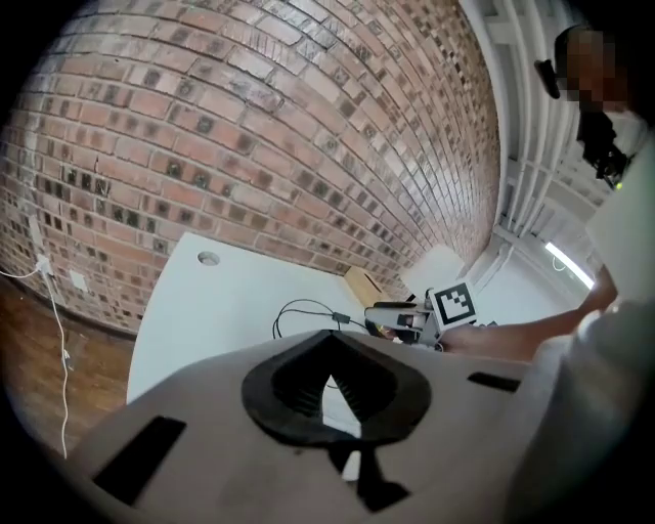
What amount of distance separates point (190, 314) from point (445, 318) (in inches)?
16.54

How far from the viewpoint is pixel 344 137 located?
0.391m

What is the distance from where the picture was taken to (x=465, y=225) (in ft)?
3.708

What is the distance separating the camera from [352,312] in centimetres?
54.9

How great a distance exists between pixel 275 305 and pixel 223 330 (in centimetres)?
14.8

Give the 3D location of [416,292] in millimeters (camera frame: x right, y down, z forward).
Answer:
(269, 109, 426)

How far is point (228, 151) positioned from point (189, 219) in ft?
0.709

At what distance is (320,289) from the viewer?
1.840 ft

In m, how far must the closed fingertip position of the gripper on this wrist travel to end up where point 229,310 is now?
0.276

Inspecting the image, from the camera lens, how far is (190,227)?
14.06 inches

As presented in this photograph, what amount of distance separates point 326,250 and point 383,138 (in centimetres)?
46.5

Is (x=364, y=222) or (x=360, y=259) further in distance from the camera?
(x=360, y=259)

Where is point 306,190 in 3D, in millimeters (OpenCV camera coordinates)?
(-64, -202, 450)

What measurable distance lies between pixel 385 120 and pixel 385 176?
20.1 cm

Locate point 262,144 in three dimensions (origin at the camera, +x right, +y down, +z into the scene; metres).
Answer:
(-0.165, -0.284, 0.325)

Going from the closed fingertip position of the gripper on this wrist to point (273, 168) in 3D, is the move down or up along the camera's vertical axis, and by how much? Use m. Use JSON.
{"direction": "up", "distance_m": 0.293}

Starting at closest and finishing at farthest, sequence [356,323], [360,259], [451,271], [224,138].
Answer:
1. [224,138]
2. [451,271]
3. [356,323]
4. [360,259]

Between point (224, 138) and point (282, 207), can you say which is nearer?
point (224, 138)

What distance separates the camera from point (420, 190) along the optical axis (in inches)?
25.38

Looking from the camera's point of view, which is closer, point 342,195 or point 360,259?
point 342,195

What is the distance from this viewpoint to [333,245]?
62.6cm

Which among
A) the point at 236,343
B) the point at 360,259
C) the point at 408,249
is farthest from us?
the point at 408,249

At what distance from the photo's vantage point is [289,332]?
0.329m

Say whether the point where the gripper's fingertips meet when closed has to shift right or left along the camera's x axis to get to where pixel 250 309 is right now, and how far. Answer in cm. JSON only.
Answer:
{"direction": "left", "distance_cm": 18.1}

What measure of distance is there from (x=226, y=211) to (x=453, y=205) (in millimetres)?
1261

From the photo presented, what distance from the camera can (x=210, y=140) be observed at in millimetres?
263

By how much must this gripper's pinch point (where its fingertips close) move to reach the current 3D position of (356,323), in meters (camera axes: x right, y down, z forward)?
(0.093, 0.180, 0.392)
